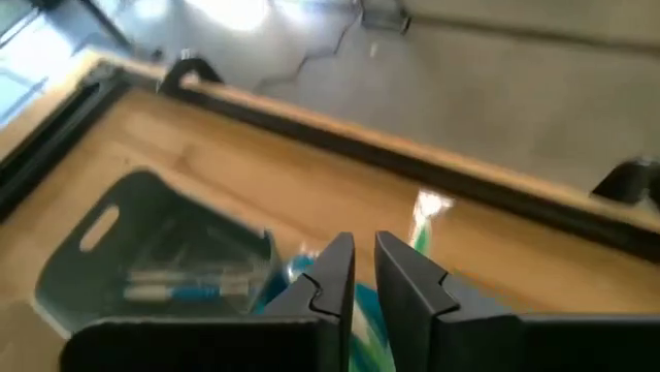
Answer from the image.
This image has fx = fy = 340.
Comparing the surface at [110, 265] with the surface at [580, 39], the nearer to the camera is the surface at [110, 265].
The distance from the camera to the surface at [96, 269] is 32.6 centimetres.
Of the surface at [250, 114] and the surface at [411, 169], the camera is farther from the surface at [250, 114].
The surface at [617, 34] is at a depth of 141.6 centimetres.
The distance from the surface at [411, 169] to the surface at [96, 269] is 32.9 centimetres.
The estimated depth of the surface at [520, 57] from the camera is 146.6 centimetres.
The direct distance between the surface at [110, 265] and the surface at [520, 57] works out to 166.9 centimetres.
